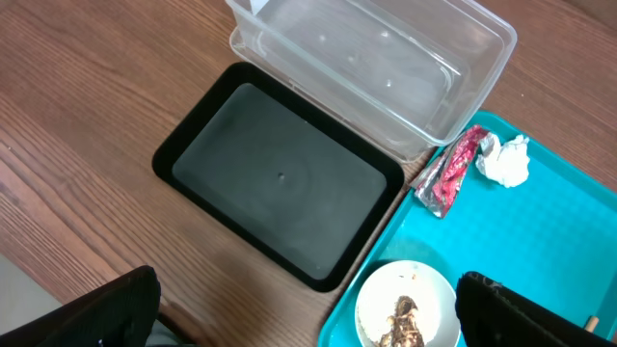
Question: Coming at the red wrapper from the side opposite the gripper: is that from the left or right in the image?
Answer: right

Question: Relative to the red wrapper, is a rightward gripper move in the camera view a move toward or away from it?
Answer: toward

